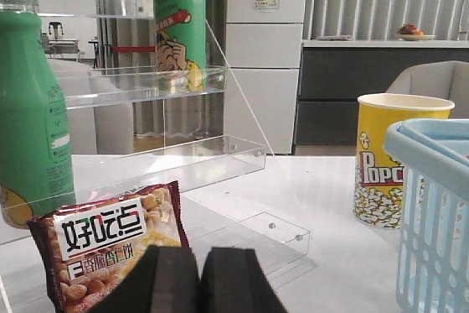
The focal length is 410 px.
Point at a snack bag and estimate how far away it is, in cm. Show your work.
Location: (113, 247)
Endpoints: (46, 271), (184, 233)
Size in pixels = sqrt((184 - 46)^2 + (271 - 233)^2) = 143 px
Real size ≈ 13.3 cm
Distance = focal length * real size / size in pixels = 410 * 13.3 / 143 = 38.1 cm
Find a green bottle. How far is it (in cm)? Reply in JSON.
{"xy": [26, 117], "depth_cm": 33.6}
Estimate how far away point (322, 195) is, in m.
0.714
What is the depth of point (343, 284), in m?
0.467
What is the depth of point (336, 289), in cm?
45.6
